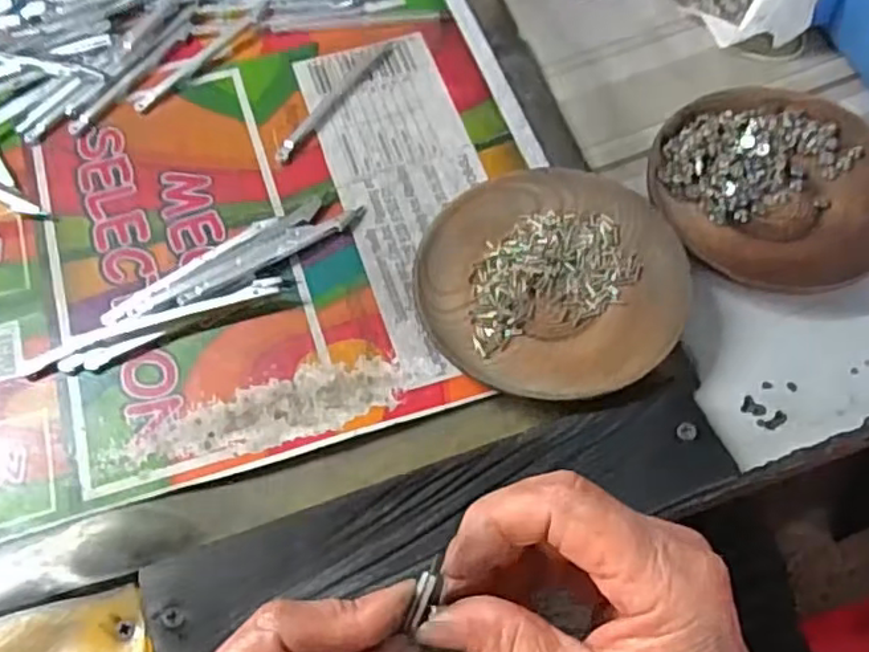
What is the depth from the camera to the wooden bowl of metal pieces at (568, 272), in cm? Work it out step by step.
Opposite edges: (412, 285), (692, 285)
Physical size across the line of sight ≈ 12.3 cm
Size in the image = 692 - 412 = 280 px
Focal length ≈ 760 px
Distance from the camera = focal length * physical size / size in the image = 760 * 12.3 / 280 = 33.4 cm
